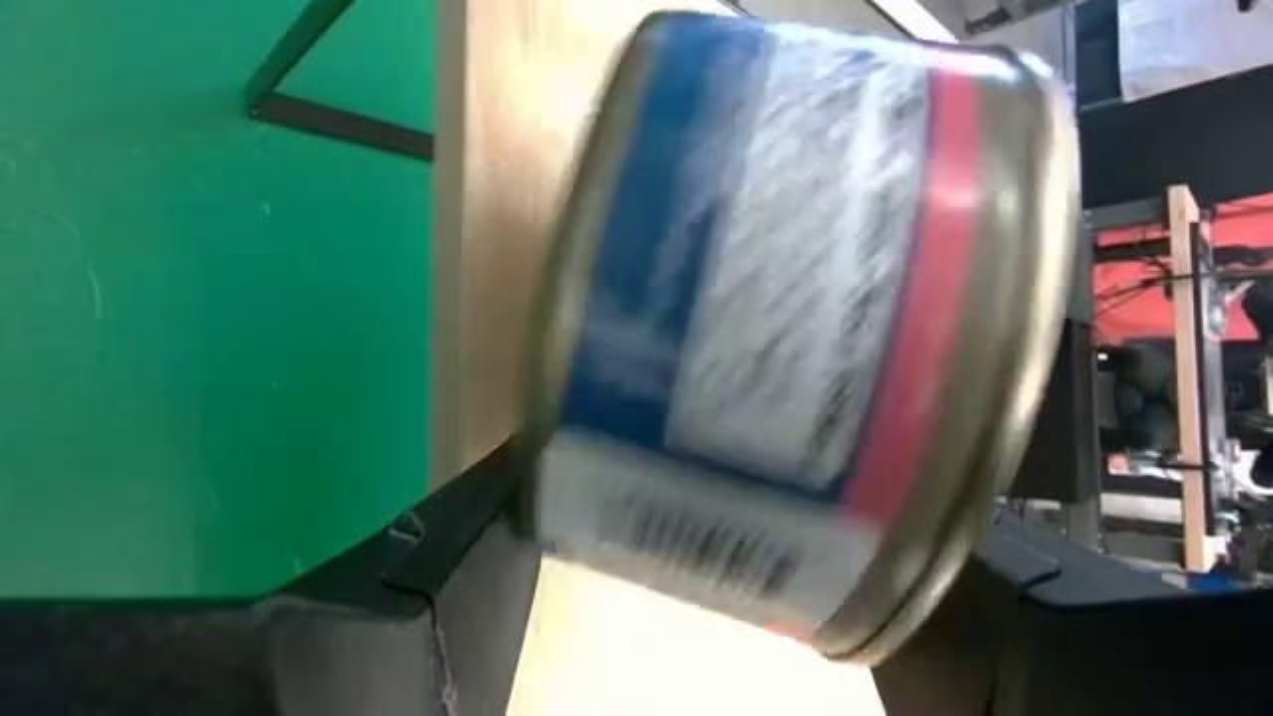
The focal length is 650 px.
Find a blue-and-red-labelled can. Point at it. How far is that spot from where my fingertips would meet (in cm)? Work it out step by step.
Where the fingertips would meet: at (695, 464), depth: about 10.9 cm
Blue-and-red-labelled can: at (802, 301), depth: about 6.2 cm
Ahead = object depth - fingertip depth = 6.2 - 10.9 = -4.7 cm
Right of the fingertips: about 0.6 cm
Down from the fingertips: about -2.3 cm
Distance = sqrt(ahead^2 + right^2 + down^2) = sqrt((-4.7)^2 + 0.6^2 + (-2.3)^2) = 5.3 cm
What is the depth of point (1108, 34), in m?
3.79
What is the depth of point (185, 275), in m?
0.21
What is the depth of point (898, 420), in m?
0.06
